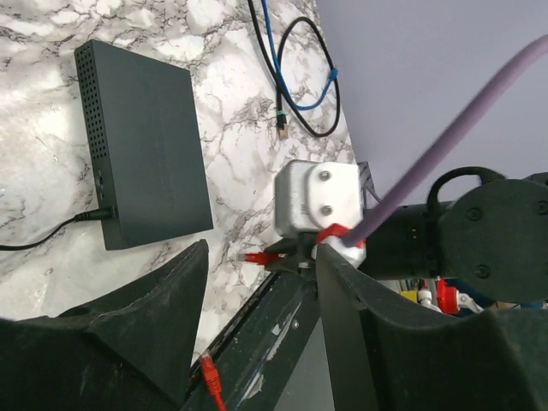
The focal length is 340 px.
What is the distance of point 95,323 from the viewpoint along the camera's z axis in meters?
0.06

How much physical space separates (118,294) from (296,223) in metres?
0.10

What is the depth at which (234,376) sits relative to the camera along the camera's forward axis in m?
0.37

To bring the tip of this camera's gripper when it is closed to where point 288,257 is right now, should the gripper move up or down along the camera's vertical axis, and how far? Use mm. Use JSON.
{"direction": "down", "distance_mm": 23}

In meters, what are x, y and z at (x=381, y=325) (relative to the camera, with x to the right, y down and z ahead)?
(0.019, 0.021, 0.061)

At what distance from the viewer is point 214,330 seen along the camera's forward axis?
354 mm

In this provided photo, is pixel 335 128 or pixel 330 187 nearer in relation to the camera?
pixel 330 187

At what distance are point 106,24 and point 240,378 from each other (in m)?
0.38

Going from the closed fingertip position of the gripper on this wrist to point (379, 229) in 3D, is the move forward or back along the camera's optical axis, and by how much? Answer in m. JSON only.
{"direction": "forward", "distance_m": 0.090}

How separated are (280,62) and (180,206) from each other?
337 millimetres

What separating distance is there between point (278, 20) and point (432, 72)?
1.130 feet

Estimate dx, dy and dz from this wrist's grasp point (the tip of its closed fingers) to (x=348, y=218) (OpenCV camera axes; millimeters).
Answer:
(45, -14, 32)

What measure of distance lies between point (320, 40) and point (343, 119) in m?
0.17

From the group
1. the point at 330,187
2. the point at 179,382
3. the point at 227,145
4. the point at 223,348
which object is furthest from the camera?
the point at 227,145

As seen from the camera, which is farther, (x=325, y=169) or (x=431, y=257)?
(x=431, y=257)

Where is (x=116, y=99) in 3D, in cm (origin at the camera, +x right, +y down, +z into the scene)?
(-12.4, -8.5, 25.8)

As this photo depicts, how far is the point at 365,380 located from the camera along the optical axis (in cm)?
7.0

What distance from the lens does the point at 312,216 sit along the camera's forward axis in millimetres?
177

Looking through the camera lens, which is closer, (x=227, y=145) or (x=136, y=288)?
(x=136, y=288)

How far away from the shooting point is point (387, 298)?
8.5cm

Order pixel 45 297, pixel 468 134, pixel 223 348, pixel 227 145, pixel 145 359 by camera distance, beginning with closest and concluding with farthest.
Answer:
1. pixel 145 359
2. pixel 45 297
3. pixel 223 348
4. pixel 227 145
5. pixel 468 134

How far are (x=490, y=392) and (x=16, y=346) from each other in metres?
0.06

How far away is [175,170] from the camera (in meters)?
0.30

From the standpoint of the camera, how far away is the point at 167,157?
295 millimetres

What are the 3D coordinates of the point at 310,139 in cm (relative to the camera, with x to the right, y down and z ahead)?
(6.1, -12.4, 59.9)

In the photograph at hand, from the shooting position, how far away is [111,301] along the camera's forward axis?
0.268 feet

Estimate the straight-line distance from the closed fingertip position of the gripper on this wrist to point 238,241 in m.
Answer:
0.26
